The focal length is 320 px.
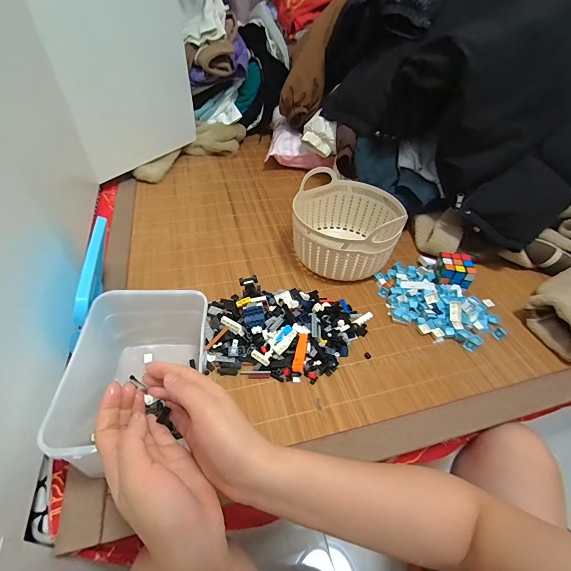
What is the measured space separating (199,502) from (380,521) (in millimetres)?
147

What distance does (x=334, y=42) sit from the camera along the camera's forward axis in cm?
85.6

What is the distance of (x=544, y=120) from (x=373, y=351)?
2.107 feet

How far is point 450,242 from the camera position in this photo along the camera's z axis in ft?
2.318

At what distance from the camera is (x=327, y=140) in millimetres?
901

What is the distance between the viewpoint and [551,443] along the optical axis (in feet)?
3.153

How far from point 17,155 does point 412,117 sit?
2.717ft

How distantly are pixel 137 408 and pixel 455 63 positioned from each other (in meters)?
0.735

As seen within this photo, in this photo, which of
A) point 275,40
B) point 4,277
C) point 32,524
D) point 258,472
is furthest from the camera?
point 275,40

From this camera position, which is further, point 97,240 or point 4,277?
point 4,277

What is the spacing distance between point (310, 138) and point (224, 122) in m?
0.316

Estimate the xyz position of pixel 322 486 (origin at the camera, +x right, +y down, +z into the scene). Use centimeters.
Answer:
(3.0, 16.3, 25.9)

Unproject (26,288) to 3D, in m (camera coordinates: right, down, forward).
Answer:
(-0.494, 0.006, 0.610)

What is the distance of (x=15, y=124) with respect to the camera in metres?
0.635

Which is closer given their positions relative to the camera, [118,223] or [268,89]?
[118,223]

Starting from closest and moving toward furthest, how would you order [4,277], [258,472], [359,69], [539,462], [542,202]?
1. [258,472]
2. [539,462]
3. [4,277]
4. [542,202]
5. [359,69]

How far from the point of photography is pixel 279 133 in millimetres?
1010

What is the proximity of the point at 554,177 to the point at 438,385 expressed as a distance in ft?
1.690

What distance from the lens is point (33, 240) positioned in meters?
0.653

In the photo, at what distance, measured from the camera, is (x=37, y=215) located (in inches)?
26.54

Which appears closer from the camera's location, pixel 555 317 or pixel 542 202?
pixel 555 317

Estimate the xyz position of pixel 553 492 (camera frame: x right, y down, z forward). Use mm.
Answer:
(356, 275, 424)

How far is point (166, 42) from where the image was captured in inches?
32.54
